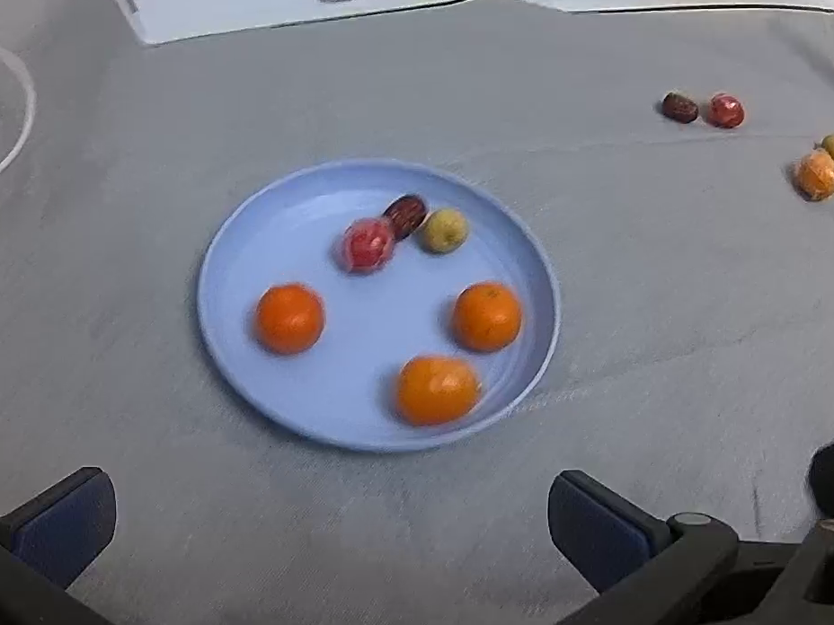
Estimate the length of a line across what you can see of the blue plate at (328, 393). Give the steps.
Physical size ≈ 19.7 cm
Opposite edges: (197, 305), (558, 305)
Size in pixels = 558 − 197 = 361 px
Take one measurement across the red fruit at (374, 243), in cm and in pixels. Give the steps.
Physical size ≈ 3.2 cm
Opposite edges: (340, 247), (394, 242)
Size in pixels = √((394 − 340)² + (247 − 242)²) = 54 px
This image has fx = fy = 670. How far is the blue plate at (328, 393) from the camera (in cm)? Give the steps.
Distance from the camera = focal length × physical size / size in pixels = 670 × 19.7 / 361 = 36.6 cm
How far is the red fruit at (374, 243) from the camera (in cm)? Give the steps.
Distance from the camera = focal length × physical size / size in pixels = 670 × 3.2 / 54 = 39.7 cm
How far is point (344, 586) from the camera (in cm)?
28.9
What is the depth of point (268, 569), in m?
0.290
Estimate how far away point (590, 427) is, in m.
0.337
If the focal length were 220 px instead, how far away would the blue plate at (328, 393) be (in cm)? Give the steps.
Distance from the camera = focal length × physical size / size in pixels = 220 × 19.7 / 361 = 12.0 cm
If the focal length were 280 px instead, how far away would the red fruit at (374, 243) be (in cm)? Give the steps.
Distance from the camera = focal length × physical size / size in pixels = 280 × 3.2 / 54 = 16.6 cm
